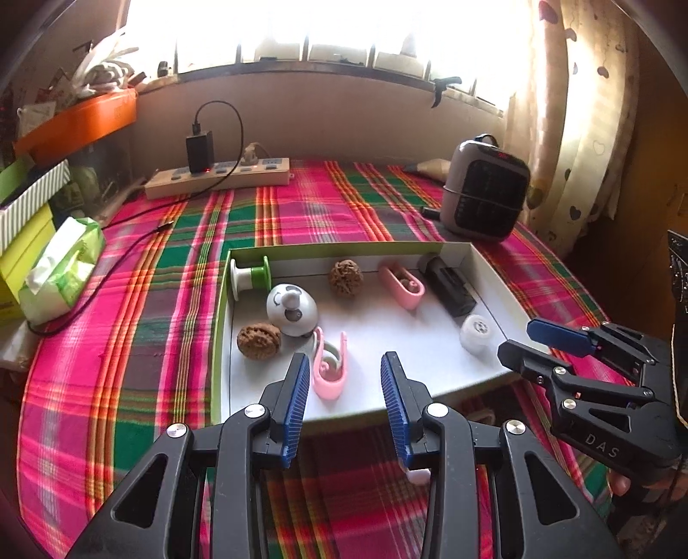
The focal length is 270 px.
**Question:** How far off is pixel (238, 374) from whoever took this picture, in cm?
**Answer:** 16.3 cm

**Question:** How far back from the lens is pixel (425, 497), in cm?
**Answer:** 11.9 cm

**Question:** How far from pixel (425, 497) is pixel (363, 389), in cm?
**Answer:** 8.5 cm

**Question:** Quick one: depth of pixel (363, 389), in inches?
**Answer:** 6.6 in

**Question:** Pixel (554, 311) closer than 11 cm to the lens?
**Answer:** Nope

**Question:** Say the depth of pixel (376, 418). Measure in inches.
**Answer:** 5.3 in

